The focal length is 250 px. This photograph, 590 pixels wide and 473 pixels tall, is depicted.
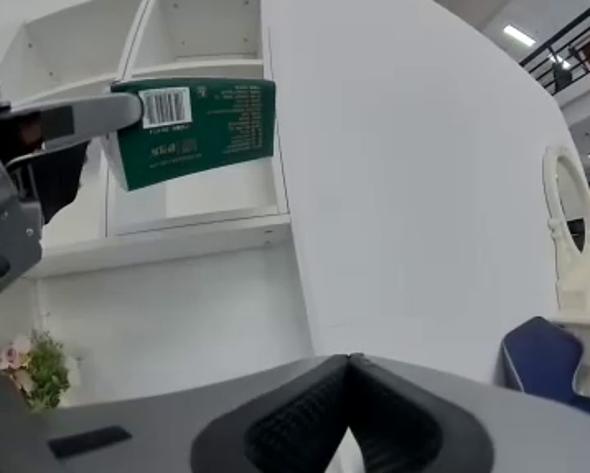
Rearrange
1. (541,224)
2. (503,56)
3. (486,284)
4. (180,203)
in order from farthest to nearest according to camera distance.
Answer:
(503,56) → (541,224) → (486,284) → (180,203)

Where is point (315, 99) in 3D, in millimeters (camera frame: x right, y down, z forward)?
(50, -413, 696)

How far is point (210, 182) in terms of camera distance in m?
0.632

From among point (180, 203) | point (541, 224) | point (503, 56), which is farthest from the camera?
point (503, 56)

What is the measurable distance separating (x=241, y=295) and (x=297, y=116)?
20.07 inches

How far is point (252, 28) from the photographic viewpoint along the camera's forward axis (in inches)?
23.90

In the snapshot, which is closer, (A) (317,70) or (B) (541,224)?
(A) (317,70)

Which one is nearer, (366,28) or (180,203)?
(180,203)

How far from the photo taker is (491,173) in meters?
0.773

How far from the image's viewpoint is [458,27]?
944 mm

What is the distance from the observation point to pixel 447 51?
0.863 metres

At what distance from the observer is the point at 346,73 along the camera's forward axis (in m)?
0.733

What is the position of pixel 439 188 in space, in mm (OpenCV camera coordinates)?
(467, -160, 716)

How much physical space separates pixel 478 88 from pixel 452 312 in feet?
3.389

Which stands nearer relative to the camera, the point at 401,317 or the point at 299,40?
the point at 401,317

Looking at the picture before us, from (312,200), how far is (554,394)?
1.140m

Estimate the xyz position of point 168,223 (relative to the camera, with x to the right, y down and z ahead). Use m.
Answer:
(-0.190, -0.019, 0.369)

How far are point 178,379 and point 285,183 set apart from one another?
52.7 centimetres

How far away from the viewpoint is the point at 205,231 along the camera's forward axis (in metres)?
0.375

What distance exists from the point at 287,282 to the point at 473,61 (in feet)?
4.512

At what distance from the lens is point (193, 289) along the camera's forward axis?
23.22 inches

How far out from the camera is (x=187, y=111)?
19.8 centimetres

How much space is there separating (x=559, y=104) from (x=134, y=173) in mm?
4594
